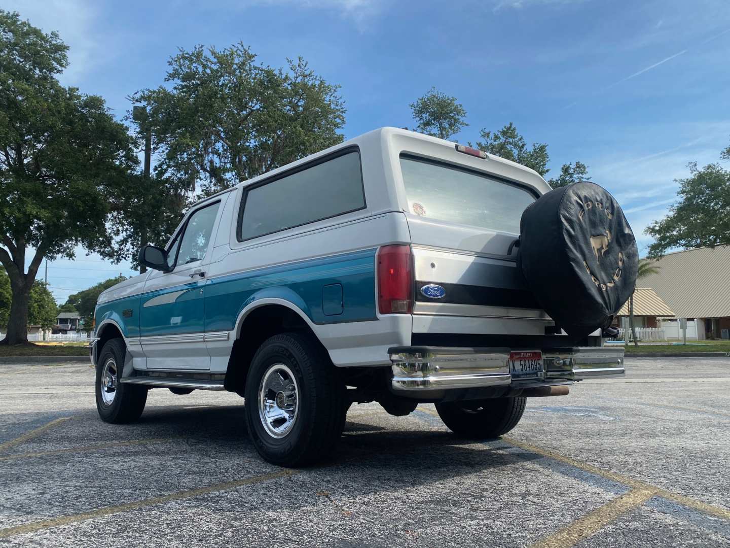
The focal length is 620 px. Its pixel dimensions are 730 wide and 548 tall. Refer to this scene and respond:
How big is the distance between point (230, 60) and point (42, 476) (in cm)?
2399

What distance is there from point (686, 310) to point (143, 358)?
60.5m

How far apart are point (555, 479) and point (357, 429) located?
264 centimetres

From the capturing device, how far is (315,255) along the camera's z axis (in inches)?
170

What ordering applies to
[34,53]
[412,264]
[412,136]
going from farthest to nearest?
[34,53] → [412,136] → [412,264]

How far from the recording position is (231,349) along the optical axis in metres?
5.09

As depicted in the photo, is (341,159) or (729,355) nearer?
(341,159)

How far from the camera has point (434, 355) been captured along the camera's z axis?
3652 mm

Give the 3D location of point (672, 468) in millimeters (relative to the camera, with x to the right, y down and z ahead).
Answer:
(2198, 1390, 4406)

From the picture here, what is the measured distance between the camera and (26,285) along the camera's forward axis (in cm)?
2683

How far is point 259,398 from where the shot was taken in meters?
4.67

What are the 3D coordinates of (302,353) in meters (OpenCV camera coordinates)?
(-0.43, 0.55, 4.26)

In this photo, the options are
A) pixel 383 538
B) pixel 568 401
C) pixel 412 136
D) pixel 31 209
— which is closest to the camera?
pixel 383 538

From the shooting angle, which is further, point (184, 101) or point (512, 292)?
point (184, 101)

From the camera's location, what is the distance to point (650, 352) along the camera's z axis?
24.0 metres

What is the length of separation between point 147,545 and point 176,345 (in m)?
3.20

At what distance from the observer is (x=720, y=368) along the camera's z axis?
55.0 feet

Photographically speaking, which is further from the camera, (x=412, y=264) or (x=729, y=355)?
(x=729, y=355)

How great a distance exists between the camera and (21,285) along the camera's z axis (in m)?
26.6

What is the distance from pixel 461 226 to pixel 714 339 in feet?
187

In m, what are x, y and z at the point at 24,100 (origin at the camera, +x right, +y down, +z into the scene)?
(-13.21, -6.74, 23.92)

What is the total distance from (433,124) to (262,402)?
27.3m

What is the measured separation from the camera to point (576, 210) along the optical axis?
411cm
